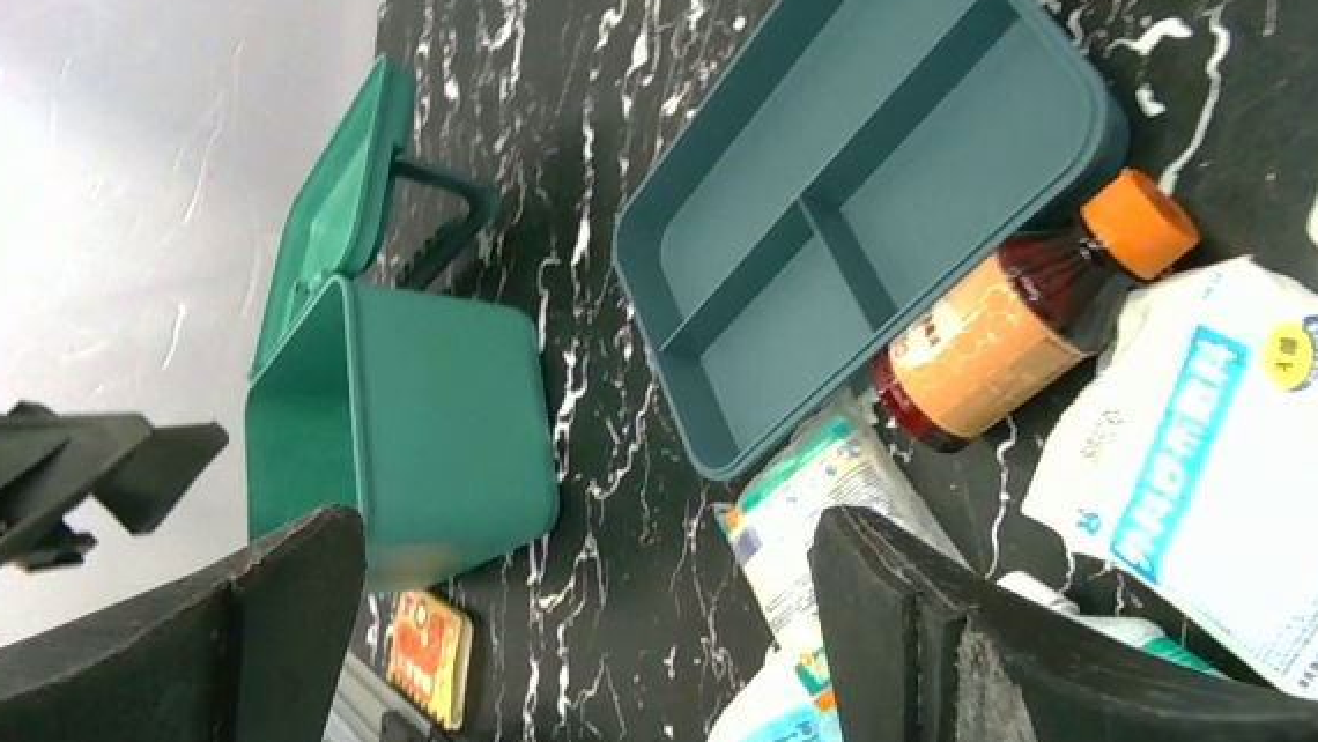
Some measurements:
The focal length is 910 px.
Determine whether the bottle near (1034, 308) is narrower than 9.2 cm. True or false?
true

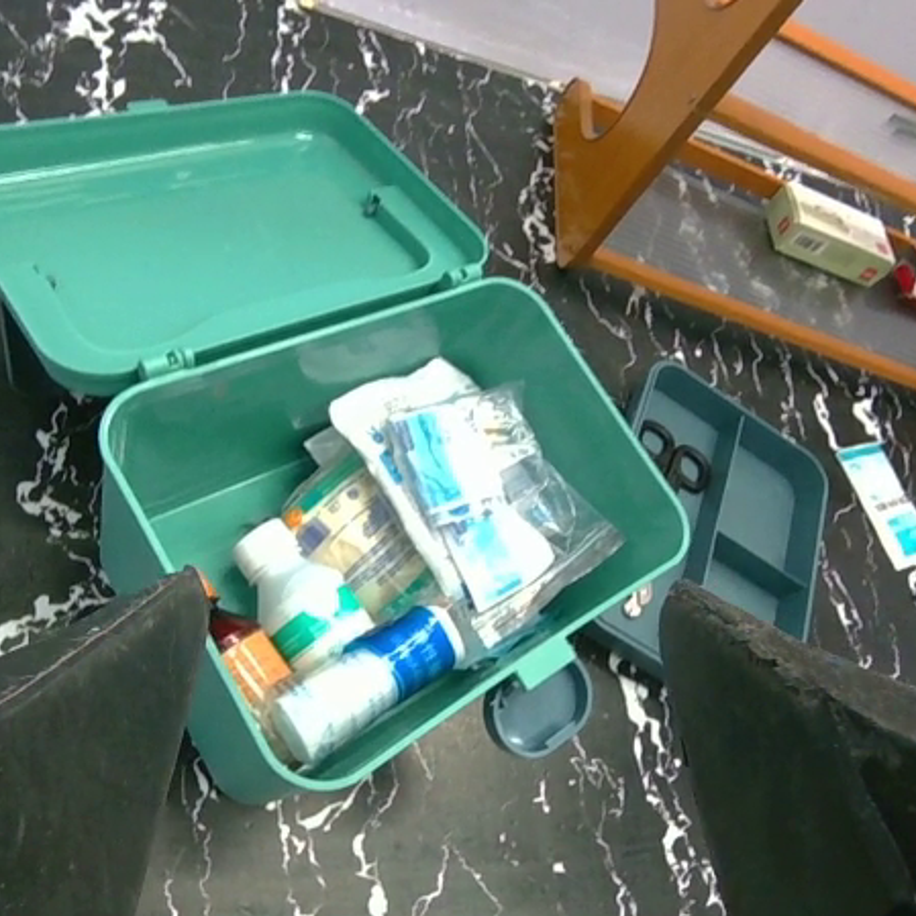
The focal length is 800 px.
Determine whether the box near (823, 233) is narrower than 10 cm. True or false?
true

